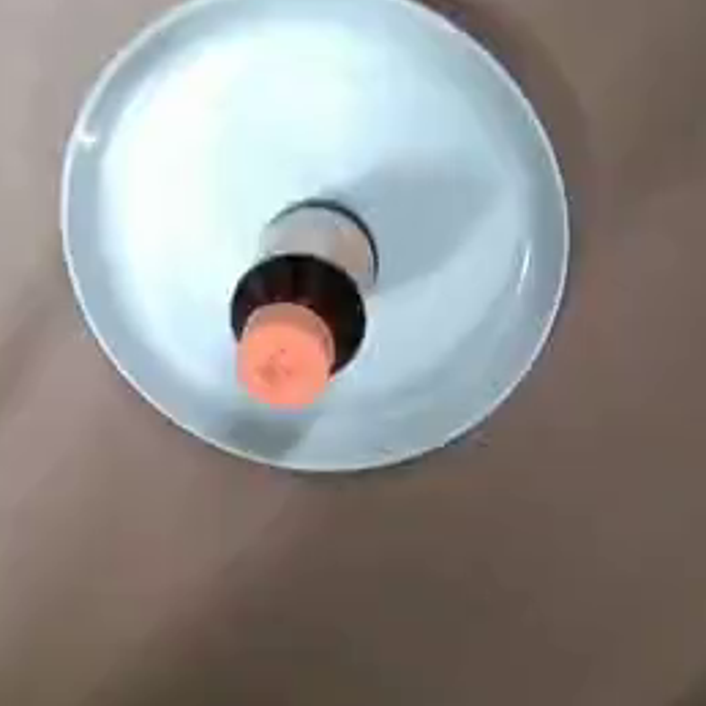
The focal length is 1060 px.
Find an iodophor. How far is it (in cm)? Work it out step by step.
Pixel: (293, 325)
Edges: (244, 276), (363, 335)
Size in pixels = sqrt((363 - 244)^2 + (335 - 276)^2) = 133 px
Physical size: about 4.2 cm
Depth = focal length * physical size / size in pixels = 1060 * 4.2 / 133 = 33.5 cm
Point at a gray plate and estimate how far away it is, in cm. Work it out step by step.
Pixel: (451, 148)
Edges: (133, 42), (497, 406)
Size in pixels = sqrt((497 - 133)^2 + (406 - 42)^2) = 515 px
Physical size: about 18.3 cm
Depth = focal length * physical size / size in pixels = 1060 * 18.3 / 515 = 37.7 cm
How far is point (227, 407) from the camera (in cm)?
42.8
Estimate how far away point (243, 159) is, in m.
0.38
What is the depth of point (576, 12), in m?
0.36
